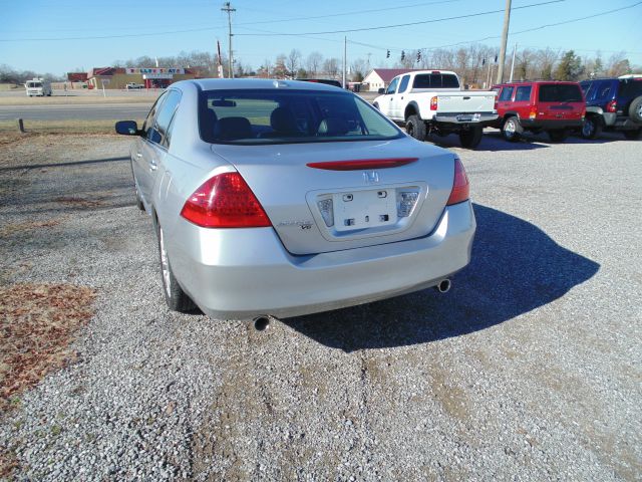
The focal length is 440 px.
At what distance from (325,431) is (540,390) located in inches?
48.0

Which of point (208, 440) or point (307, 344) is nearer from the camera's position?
point (208, 440)

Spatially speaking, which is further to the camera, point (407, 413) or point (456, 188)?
point (456, 188)

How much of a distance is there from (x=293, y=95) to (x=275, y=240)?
1.56 meters

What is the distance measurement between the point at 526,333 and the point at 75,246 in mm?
4220

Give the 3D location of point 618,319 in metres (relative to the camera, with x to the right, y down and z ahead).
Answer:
(2.12, 0.56, 3.18)

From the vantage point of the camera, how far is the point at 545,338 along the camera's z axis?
2928 mm

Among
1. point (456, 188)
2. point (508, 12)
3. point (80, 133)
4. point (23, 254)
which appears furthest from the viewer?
point (508, 12)

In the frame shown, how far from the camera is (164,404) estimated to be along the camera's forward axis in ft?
7.54

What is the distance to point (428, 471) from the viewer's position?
1933 mm

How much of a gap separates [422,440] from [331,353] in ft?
2.70

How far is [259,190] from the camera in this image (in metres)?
2.16

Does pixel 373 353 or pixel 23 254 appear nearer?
pixel 373 353

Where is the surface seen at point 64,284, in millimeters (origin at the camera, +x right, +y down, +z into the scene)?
(-2097, 357, 3641)

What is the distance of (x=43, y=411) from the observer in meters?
2.22

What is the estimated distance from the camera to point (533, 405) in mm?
2326

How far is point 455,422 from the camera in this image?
7.26 ft

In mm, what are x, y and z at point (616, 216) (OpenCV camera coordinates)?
(3815, -317, 5746)

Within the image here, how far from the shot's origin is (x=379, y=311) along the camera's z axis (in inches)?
129

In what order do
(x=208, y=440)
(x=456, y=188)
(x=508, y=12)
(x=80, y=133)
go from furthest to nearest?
(x=508, y=12)
(x=80, y=133)
(x=456, y=188)
(x=208, y=440)

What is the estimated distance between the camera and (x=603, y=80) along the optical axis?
14203 mm

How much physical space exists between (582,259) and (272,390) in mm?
3395

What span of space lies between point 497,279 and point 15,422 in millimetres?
3466
